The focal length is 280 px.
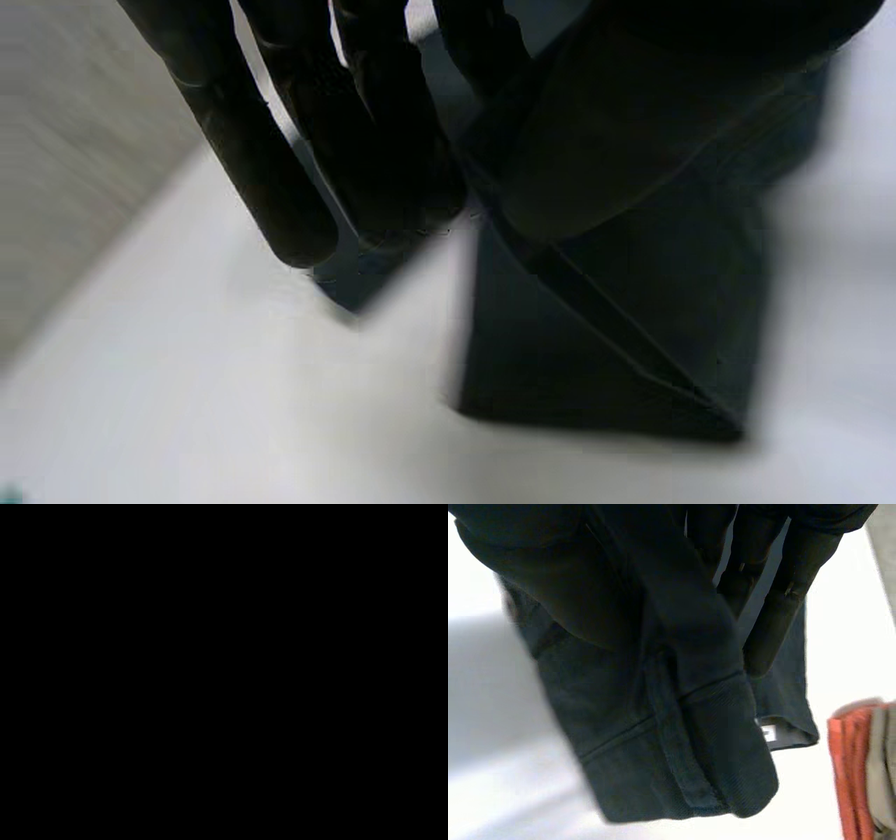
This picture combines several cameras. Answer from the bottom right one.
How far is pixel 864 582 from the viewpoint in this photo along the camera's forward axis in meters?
0.525

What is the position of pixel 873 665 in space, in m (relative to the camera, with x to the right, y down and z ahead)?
(0.355, -0.008, 0.477)

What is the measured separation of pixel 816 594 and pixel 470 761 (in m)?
0.442

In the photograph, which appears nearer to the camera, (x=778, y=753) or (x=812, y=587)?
(x=778, y=753)

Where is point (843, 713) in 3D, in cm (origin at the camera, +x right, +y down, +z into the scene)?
(24.4, 6.1, 38.4)

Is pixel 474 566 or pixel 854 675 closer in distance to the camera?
pixel 474 566

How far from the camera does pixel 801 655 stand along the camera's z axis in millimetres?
351

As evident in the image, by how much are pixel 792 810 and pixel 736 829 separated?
85 mm

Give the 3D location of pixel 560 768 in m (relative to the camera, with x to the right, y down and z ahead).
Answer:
(-0.073, 0.066, 0.183)

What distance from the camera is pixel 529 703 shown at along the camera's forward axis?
0.592ft

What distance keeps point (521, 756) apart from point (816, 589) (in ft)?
1.396

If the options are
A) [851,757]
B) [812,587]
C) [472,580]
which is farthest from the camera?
[812,587]

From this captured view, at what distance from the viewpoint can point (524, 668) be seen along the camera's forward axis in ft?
0.597

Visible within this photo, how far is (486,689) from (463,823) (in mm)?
77

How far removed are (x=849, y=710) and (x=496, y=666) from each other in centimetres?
43.9

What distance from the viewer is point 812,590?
0.398 metres

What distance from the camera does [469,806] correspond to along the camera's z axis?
0.161 metres

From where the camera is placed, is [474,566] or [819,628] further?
[819,628]

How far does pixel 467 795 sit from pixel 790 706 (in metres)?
0.297

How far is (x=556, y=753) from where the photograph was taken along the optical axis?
184mm

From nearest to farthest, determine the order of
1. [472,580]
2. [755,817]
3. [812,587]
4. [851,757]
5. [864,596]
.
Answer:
[472,580], [755,817], [851,757], [812,587], [864,596]

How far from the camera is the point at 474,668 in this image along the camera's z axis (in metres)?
0.170

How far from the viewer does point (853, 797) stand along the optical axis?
0.326 metres
